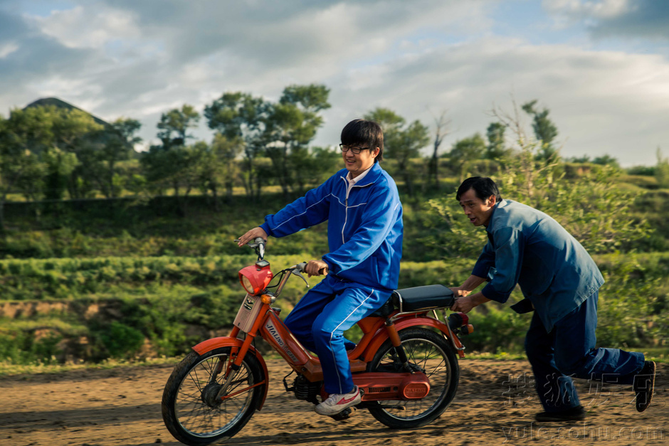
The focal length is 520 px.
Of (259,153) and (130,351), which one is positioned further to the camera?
(259,153)

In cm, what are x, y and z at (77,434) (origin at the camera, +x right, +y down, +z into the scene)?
(-194, 160, 389)

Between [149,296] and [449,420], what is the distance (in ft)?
50.0

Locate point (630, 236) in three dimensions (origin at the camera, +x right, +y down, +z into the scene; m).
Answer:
(6.58, 0.30, 11.48)

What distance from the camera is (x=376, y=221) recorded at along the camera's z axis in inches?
140

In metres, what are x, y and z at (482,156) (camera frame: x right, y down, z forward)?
(12.40, -5.56, 43.44)

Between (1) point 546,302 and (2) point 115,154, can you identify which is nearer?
(1) point 546,302

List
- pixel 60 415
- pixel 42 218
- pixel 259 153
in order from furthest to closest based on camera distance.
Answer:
pixel 259 153 > pixel 42 218 > pixel 60 415

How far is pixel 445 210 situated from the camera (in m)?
12.1

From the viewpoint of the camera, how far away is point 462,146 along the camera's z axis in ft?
143

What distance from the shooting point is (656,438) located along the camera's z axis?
132 inches

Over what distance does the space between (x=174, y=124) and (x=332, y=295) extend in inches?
1696

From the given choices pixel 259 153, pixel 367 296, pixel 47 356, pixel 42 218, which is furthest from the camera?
pixel 259 153

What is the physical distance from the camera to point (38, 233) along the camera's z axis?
3412cm

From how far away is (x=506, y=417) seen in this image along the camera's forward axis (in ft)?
13.3

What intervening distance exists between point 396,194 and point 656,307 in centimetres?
1759

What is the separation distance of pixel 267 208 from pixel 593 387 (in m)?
35.5

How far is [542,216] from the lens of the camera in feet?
12.0

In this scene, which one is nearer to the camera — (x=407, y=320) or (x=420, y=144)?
(x=407, y=320)

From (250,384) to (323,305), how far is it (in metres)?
0.76

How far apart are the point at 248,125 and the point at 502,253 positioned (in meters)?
42.8

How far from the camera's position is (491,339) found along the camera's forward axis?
14.3 metres

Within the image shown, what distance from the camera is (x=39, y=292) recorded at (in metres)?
20.8
